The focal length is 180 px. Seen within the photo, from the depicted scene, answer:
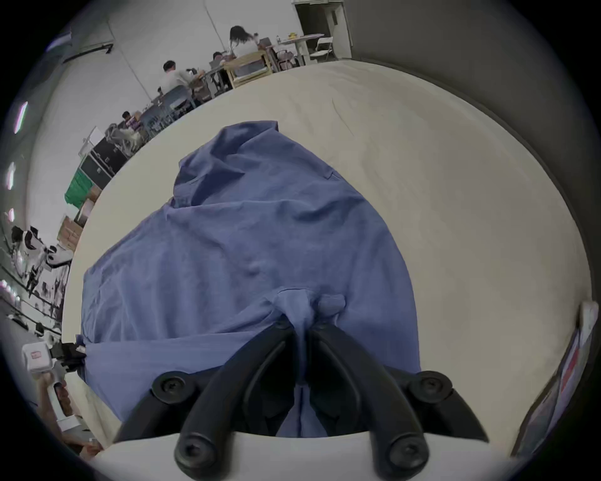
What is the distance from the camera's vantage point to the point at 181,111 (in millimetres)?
1868

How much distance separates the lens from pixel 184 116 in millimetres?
674
